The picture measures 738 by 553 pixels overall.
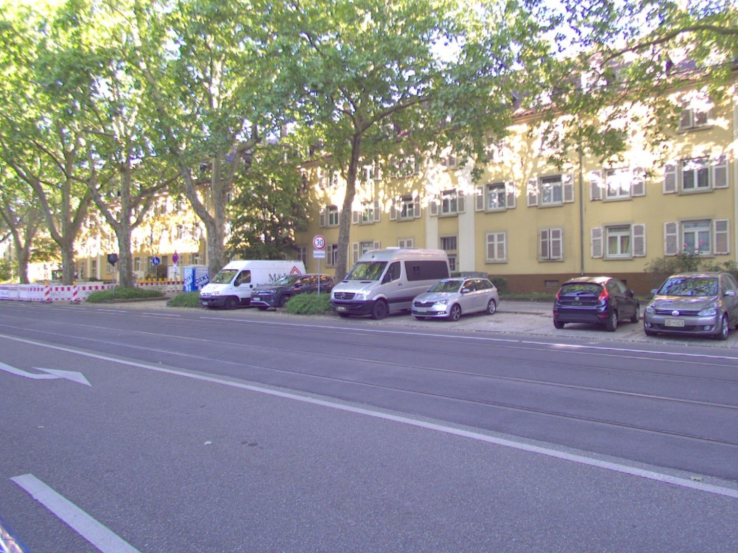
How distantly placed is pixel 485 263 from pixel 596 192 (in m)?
7.36

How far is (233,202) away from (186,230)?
14.0 meters

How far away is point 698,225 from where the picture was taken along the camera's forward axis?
23.3m

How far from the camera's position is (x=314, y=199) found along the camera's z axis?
4019 centimetres

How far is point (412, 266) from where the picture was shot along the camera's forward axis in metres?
19.9

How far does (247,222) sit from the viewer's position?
3803cm

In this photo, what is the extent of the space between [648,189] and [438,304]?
14.3m

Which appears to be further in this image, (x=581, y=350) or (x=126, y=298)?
(x=126, y=298)

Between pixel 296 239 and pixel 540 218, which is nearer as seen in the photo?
pixel 540 218

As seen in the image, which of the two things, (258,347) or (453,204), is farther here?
(453,204)

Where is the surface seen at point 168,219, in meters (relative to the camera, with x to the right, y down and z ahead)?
(-20.72, -5.73, 54.03)

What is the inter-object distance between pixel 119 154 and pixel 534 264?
25.4 m

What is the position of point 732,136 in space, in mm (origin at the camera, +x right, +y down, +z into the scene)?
(16346, -6109, 22132)

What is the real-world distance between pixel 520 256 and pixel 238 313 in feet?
51.7

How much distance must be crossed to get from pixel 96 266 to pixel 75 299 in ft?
114

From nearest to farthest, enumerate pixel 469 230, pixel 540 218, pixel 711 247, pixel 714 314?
pixel 714 314 < pixel 711 247 < pixel 540 218 < pixel 469 230

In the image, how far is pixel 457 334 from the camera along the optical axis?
13.6 meters

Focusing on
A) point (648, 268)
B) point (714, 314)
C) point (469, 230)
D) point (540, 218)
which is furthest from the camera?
point (469, 230)

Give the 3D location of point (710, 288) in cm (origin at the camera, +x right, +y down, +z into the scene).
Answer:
(902, 29, 1309)

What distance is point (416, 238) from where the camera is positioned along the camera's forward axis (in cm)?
3365

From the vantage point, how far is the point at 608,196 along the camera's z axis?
84.7 feet

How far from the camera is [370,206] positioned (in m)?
36.8

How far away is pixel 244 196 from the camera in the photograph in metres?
39.8
